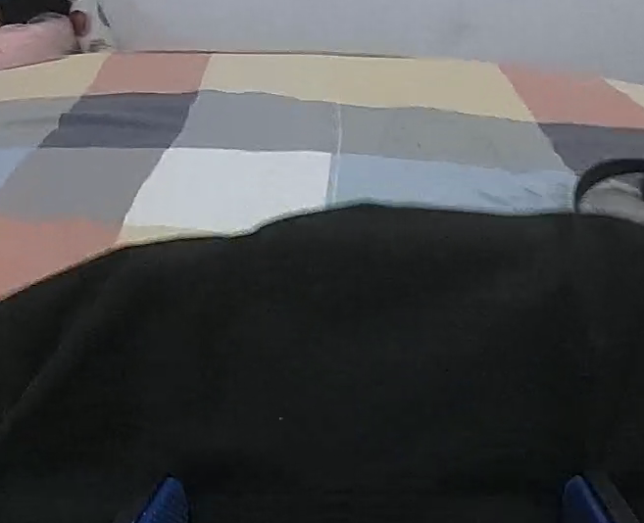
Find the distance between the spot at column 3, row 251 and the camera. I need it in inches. 20.0 inches from the camera.
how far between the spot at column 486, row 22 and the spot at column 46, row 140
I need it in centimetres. 140.0 centimetres
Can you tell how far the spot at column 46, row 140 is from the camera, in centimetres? It's about 70.4 centimetres away.
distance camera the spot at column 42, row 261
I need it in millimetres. Maybe 492 millimetres.
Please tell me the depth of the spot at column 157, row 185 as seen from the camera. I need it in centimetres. 59.8 centimetres or so.
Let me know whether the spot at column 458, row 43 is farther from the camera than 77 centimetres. yes
